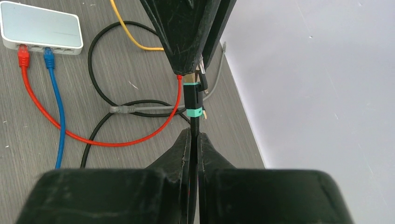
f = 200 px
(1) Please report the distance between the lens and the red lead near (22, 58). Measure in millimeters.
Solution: Depth: 298 millimeters.
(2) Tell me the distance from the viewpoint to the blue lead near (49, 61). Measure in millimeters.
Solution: The blue lead near (49, 61) sits about 319 millimeters away.
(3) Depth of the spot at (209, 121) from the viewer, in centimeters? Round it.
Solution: I'd say 51 centimeters.
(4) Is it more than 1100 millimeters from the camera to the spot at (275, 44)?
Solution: no
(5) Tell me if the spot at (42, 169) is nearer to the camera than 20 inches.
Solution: yes
